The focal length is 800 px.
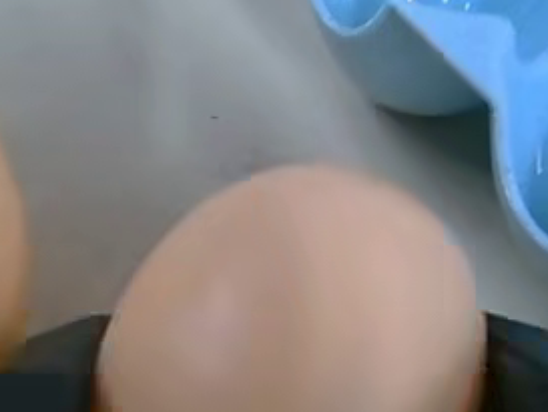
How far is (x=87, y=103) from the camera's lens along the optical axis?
5.28 inches

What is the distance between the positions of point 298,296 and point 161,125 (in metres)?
0.067

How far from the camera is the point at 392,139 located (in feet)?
0.457

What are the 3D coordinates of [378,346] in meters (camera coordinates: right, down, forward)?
(0.010, 0.013, 0.073)

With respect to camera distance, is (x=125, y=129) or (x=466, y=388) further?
(x=125, y=129)

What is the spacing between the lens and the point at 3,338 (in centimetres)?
8.4

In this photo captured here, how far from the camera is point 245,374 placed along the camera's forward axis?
0.232 feet

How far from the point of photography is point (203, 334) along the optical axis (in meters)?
0.073

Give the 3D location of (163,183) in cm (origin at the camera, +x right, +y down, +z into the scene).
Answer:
(-1.7, -0.3, 12.5)

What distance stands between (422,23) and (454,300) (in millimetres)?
42

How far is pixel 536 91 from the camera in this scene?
4.66 inches

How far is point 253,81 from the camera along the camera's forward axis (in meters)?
0.143

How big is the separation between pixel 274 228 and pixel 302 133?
0.061 meters

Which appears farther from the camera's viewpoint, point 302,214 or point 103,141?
point 103,141

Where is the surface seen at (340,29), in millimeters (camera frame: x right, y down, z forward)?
(10, -27, 123)

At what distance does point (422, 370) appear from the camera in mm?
76

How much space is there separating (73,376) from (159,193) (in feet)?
0.164

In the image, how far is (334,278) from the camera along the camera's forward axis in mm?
75

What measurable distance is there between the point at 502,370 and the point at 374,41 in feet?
0.176

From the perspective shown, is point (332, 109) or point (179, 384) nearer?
point (179, 384)
